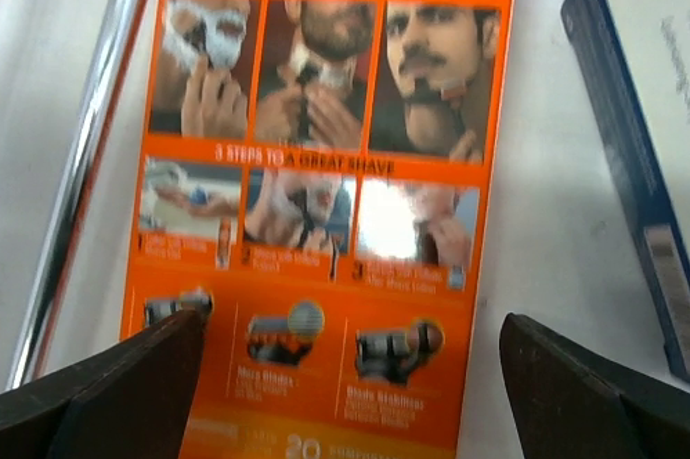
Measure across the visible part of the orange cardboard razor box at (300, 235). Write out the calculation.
Actual size ≈ 9.7 cm
Edge pixels: (134, 216), (480, 257)
Apparent size = √((480 - 134)² + (257 - 216)²) = 348 px
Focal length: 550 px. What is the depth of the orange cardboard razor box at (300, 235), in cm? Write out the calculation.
Distance from the camera = focal length × actual size / apparent size = 550 × 9.7 / 348 = 15.3 cm
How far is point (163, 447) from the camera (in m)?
0.12
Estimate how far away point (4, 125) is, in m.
0.19
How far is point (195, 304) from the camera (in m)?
0.15
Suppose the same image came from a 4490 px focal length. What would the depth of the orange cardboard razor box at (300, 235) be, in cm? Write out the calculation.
Distance from the camera = focal length × actual size / apparent size = 4490 × 9.7 / 348 = 125.2 cm
